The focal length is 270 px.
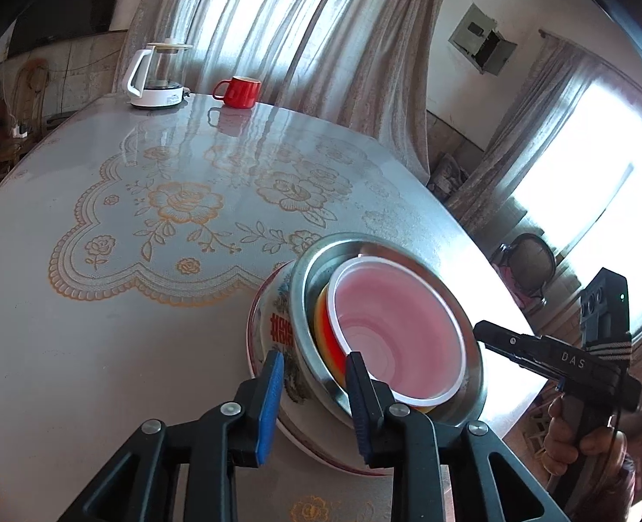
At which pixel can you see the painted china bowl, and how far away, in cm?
[278,328], 15.0 cm

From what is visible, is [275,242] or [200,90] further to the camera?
[200,90]

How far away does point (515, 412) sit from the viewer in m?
0.254

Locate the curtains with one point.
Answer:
[297, 42]

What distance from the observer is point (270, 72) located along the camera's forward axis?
142.4 cm

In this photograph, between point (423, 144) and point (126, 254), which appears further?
point (423, 144)

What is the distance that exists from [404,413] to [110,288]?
0.220 meters

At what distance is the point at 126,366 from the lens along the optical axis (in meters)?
0.133

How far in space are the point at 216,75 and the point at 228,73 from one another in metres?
0.081

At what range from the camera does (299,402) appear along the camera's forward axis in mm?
120

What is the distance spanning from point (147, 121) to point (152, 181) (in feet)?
0.830

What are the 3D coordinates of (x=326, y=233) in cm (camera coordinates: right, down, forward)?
(0.7, -3.5, 33.6)

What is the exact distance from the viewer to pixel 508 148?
178.5cm

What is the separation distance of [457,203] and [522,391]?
230.4 centimetres

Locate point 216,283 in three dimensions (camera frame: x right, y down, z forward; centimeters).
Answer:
(-8.9, 1.8, 21.5)

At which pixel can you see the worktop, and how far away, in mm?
[99,332], 137 mm

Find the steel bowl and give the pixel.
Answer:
(311, 297)

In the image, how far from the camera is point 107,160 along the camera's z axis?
10.59 inches

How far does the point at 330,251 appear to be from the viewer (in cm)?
19.0

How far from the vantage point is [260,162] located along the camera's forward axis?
410mm

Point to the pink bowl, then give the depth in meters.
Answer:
(396, 332), 0.197 meters

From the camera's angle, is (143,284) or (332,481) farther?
(143,284)
